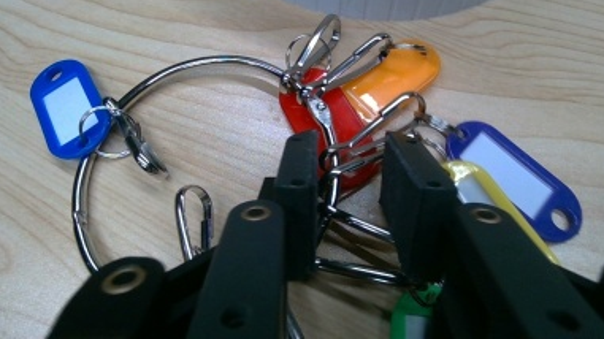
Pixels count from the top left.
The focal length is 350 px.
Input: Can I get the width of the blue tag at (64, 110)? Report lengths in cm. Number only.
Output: 2
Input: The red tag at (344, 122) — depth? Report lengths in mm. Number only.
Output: 115
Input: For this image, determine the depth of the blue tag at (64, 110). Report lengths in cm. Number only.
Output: 12
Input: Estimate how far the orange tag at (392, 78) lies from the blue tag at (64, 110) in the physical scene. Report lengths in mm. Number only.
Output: 114
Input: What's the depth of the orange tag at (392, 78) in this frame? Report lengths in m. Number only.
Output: 0.12
